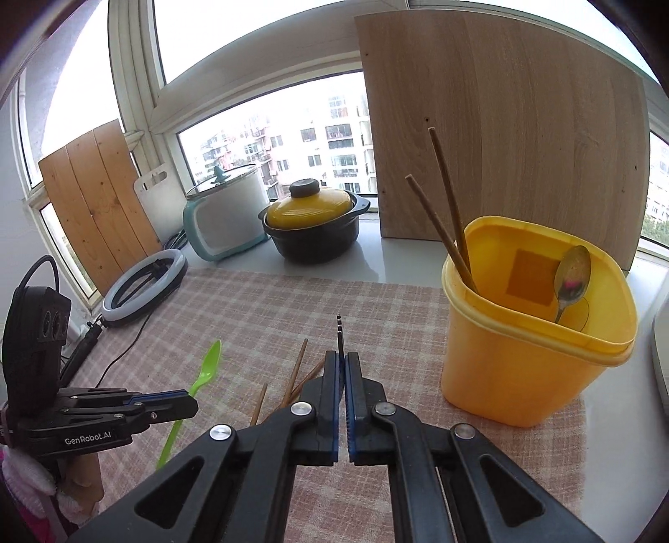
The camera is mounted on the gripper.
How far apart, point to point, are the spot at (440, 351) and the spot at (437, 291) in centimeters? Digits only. 9.4
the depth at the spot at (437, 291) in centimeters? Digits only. 32.1
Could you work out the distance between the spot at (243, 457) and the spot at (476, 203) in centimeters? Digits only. 42.7
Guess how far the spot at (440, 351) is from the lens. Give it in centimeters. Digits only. 25.5
